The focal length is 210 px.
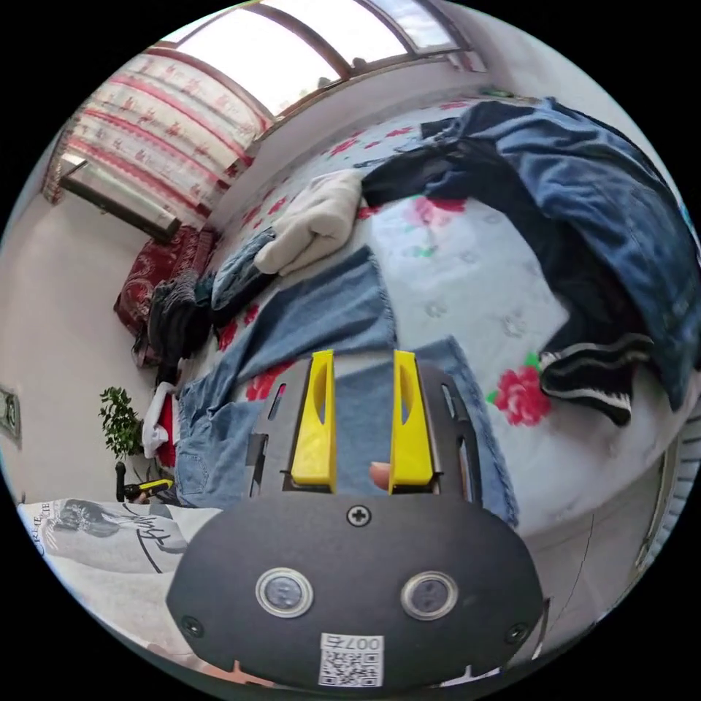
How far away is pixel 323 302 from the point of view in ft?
1.416

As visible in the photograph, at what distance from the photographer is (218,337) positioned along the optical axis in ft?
2.371

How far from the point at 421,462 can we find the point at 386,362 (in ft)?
0.838

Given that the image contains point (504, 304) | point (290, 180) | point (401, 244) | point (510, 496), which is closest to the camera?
point (510, 496)

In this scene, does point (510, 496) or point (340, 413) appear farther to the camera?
point (340, 413)

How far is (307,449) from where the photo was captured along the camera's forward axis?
6.8 cm

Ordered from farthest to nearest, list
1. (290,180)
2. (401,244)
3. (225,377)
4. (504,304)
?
(290,180)
(225,377)
(401,244)
(504,304)

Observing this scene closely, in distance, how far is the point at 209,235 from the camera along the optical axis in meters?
1.327

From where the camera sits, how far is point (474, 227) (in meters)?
0.308

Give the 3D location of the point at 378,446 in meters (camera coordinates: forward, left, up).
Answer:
(0.282, -0.039, -0.128)

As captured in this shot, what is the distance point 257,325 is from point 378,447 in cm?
42.8

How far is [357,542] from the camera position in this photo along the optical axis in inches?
1.52

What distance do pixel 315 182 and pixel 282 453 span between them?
2.532 feet

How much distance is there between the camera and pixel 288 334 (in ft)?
1.511

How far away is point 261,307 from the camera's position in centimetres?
59.6

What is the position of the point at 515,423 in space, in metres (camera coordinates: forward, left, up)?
(0.205, -0.206, -0.083)

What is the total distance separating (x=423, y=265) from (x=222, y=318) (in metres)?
0.701

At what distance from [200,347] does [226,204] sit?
1.276m

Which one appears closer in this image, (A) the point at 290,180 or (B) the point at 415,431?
(B) the point at 415,431

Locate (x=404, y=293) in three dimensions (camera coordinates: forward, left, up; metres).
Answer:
(0.342, -0.091, 0.111)

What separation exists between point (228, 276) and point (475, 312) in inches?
27.55

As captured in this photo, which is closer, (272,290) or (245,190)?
(272,290)

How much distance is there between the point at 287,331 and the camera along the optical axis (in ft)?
1.531
